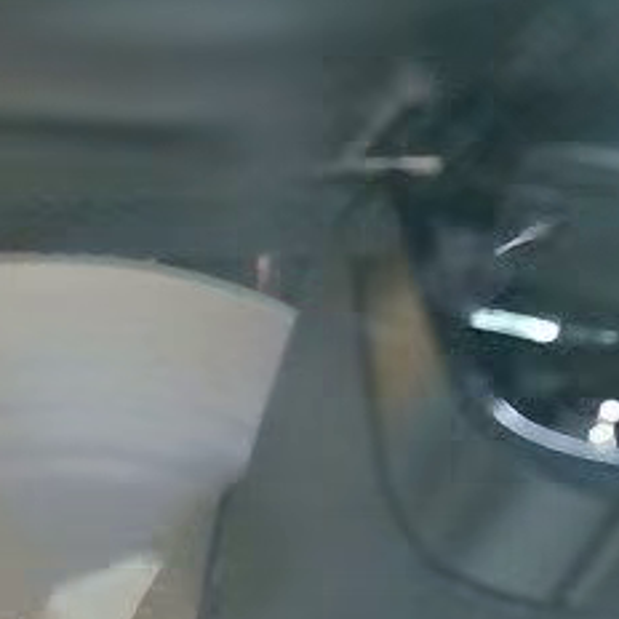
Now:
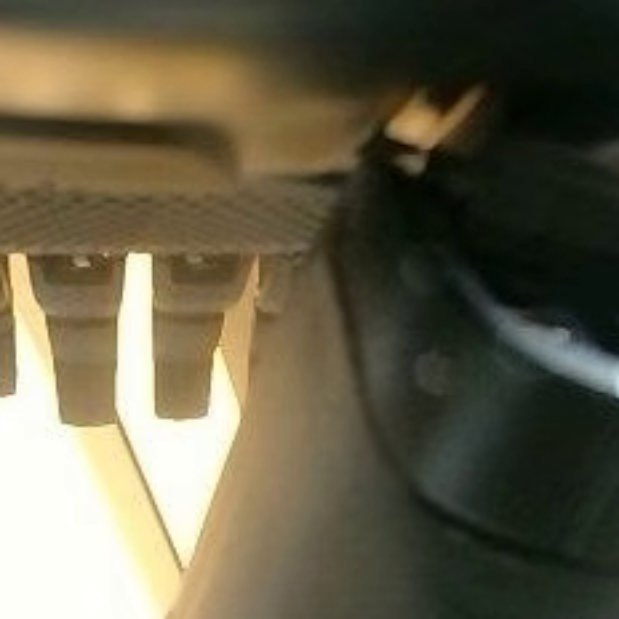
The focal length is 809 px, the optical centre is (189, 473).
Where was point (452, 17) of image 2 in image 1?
on the gripper
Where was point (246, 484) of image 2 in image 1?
moved
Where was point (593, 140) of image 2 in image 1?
on the gripper
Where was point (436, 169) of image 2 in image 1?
on the gripper
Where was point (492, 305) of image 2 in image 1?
on the gripper
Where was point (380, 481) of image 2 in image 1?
on the gripper
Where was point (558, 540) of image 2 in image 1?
on the gripper
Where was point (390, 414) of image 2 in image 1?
on the gripper
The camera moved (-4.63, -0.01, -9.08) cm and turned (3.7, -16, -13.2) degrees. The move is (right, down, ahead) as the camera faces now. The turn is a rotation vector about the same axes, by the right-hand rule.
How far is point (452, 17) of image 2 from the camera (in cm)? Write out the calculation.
In image 1: it moves with the camera, so can't triangulate
Depth ≈ 4.7 cm
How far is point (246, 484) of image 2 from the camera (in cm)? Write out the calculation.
In image 1: it moved, so can't triangulate
Depth ≈ 6.6 cm
